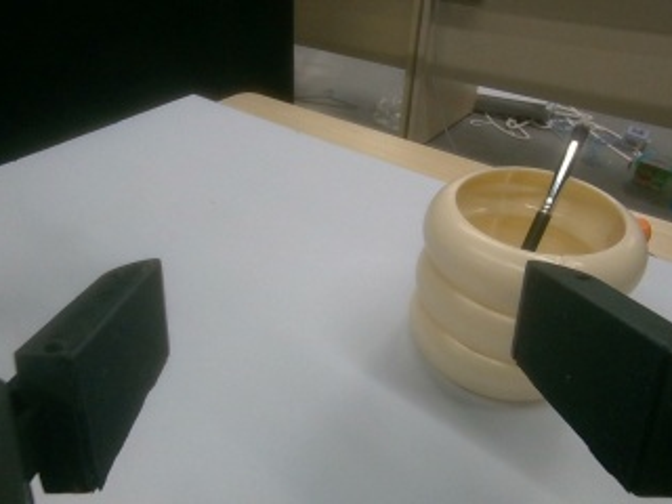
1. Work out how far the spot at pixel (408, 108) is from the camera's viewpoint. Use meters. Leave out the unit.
1.777
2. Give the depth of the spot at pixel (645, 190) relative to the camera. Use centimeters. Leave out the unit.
173.7
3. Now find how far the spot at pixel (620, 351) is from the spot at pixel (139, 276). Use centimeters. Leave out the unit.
8.3
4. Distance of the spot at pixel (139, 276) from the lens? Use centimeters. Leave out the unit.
8.2
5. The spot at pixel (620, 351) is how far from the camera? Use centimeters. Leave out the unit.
7.6
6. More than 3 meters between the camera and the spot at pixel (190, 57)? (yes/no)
no
